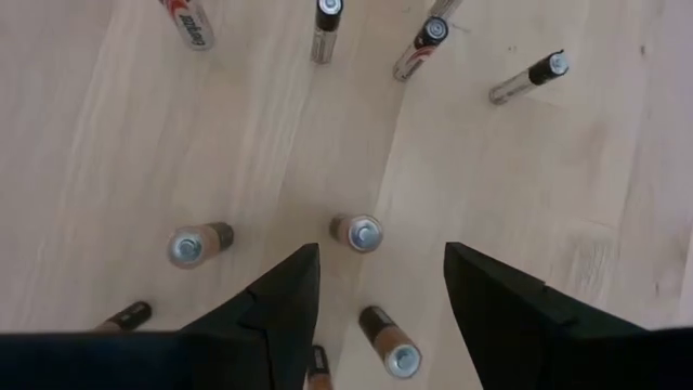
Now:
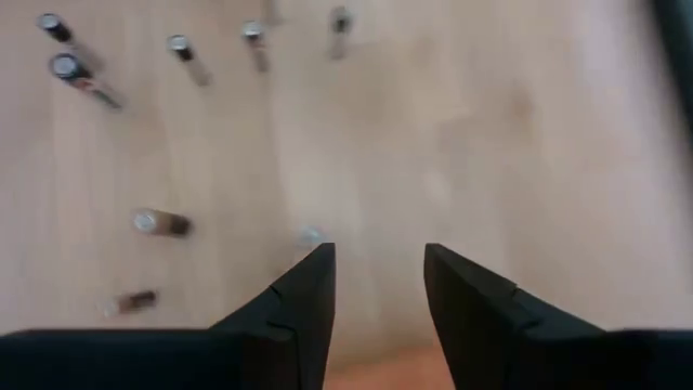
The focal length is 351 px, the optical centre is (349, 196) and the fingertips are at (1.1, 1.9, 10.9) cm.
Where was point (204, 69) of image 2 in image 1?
[333, 47]
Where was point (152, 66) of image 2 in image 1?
[268, 15]
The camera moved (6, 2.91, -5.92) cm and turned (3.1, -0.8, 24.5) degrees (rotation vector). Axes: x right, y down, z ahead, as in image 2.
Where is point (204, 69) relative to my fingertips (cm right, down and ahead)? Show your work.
Same point in image 1: (333, 47)
Lens distortion: small
Corrected for the turn = (333, 47) rotated by (-3.1, 0.8, -24.5) degrees = (283, 87)
Shift in x = 283 - 204 = 79 px
Pixels from centre = 283 - 349 = -66 px
Depth = (focal length * move right - pixels from centre * move ahead) / shift = (351 * 6 - (-66) * (-5.92)) / 79 = (2106 - 390.72) / 79 = 1715.28 / 79 = 21.7 cm
Right of the camera = (x - centre x) * depth / focal length = (204 - 349) * 21.7 / 351 = -9.0 cm
Down from the camera = (y - centre y) * depth / focal length = (69 - 196) * 21.7 / 351 = -7.9 cm
From the fingertips = (right, down, depth) - fingertips = (-9.0, -7.9, 21.7) - (1.1, 1.9, 10.9) = (-10.1, -9.8, 10.8) cm
Is that point where the fingertips would close? no
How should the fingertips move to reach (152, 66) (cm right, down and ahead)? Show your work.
Same point in image 1: (268, 15)
Lens distortion: small
Corrected for the turn = (268, 15) rotated by (-3.1, 0.8, -24.5) degrees = (213, 86)
Shift in x = 213 - 152 = 61 px
Pixels from centre = 213 - 349 = -136 px
Depth = (focal length * move right - pixels from centre * move ahead) / shift = (351 * 6 - (-136) * (-5.92)) / 61 = (2106 - 805.12) / 61 = 1300.88 / 61 = 21.3 cm
Right of the camera ~ -12.1 cm
Down from the camera ~ -8.0 cm
From the fingertips = (right, down, depth) - fingertips = (-12.1, -8.0, 21.3) - (1.1, 1.9, 10.9) = (-13.2, -9.9, 10.4) cm
Is that point where the fingertips would close? no
